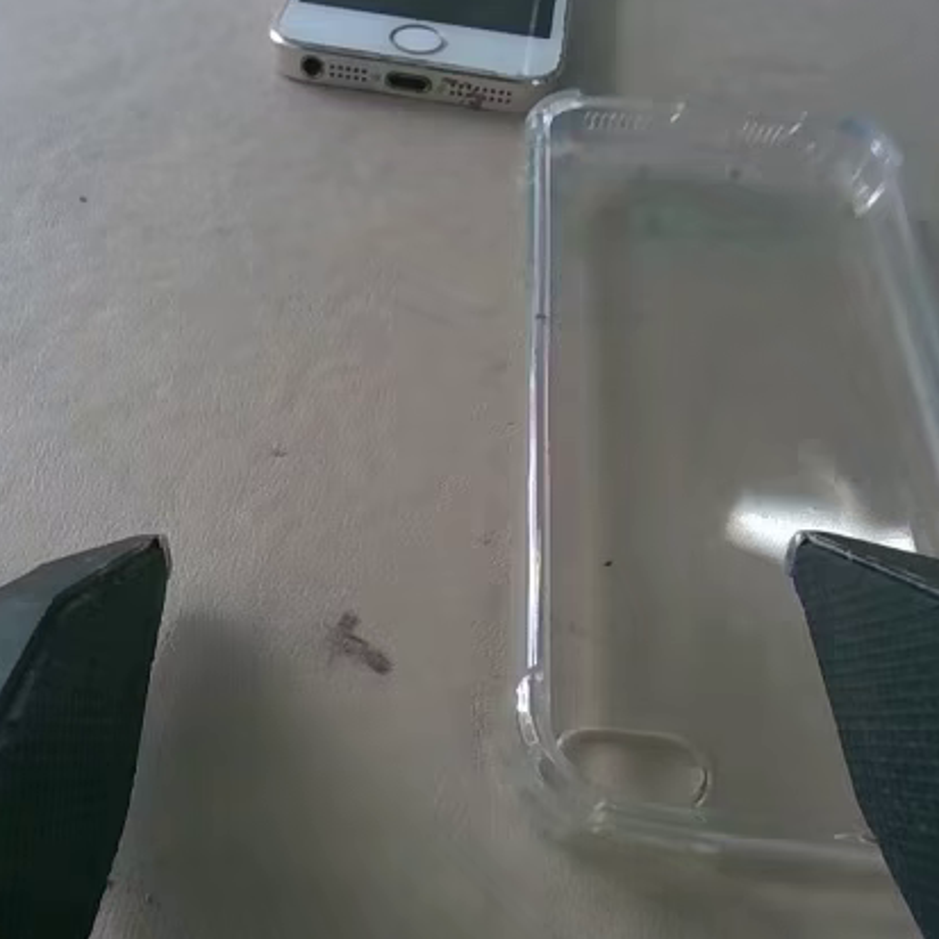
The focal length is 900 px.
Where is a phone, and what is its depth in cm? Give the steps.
Location: (426, 17)
Endpoints: (271, 39), (567, 39)
Size in the image = 567 - 271 = 296 px
True size ≈ 5.5 cm
Distance from the camera = focal length * true size / size in the image = 900 * 5.5 / 296 = 16.7 cm
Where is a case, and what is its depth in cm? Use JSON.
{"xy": [737, 444], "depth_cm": 12.6}
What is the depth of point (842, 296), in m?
0.144
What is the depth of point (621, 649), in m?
0.107
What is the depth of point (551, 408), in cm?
12.7
